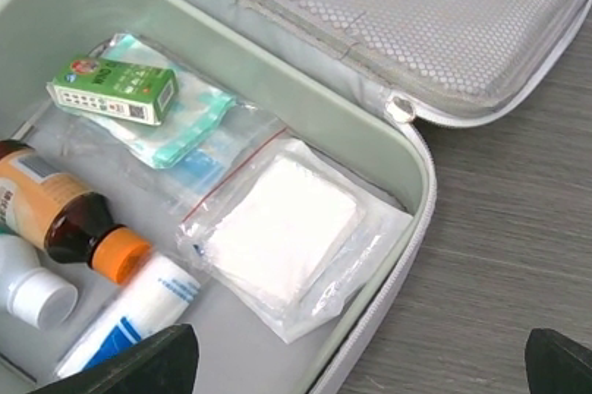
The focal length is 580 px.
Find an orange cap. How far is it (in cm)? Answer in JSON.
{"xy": [122, 249], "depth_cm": 30.5}
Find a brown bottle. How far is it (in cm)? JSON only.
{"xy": [44, 205], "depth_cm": 29.9}
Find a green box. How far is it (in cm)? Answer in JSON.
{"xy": [100, 85], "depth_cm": 31.5}
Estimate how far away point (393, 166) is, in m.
0.30
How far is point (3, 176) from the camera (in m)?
0.30
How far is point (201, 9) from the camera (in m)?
0.30
